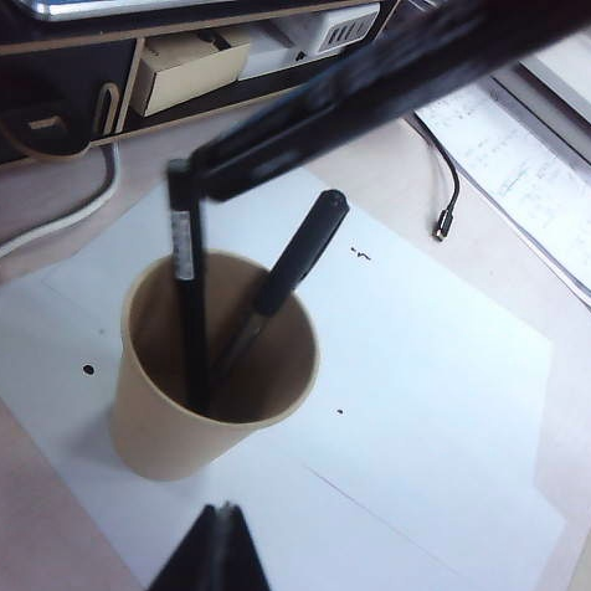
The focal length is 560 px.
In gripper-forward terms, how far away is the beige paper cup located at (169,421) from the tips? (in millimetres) 84 mm more.
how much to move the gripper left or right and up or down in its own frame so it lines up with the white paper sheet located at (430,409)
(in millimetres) You'd move 100 mm to the right and 150 mm down.
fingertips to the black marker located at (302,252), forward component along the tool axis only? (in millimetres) 126 mm from the fingertips.
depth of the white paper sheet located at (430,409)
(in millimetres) About 350 mm.
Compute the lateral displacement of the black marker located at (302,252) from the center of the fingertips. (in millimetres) Best guess: 16 mm to the right.
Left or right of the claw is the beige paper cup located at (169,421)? Left for the beige paper cup located at (169,421).
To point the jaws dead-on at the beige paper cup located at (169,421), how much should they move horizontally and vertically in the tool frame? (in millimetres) The in-plane displacement from the gripper axis to the beige paper cup located at (169,421) amounts to 30 mm to the left and 51 mm down.
